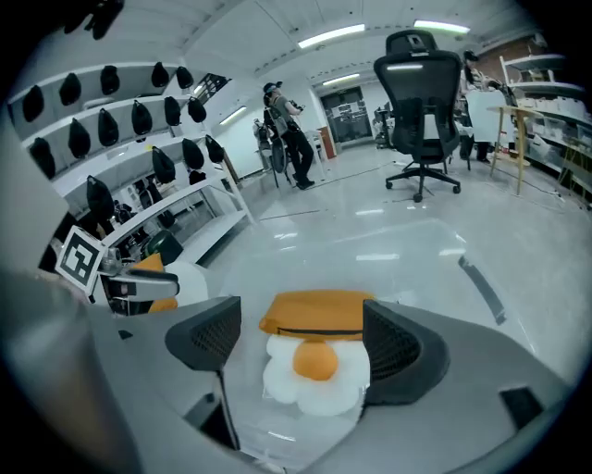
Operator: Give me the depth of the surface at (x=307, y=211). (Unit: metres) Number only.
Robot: 1.302
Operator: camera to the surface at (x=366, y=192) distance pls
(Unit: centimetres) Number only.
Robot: 123.4
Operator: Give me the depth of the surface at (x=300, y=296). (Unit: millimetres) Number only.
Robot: 376
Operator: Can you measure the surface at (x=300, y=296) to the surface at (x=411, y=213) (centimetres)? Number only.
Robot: 88.4
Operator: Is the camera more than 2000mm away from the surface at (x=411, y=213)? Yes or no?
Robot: No
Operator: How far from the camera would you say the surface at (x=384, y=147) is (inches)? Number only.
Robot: 124.5
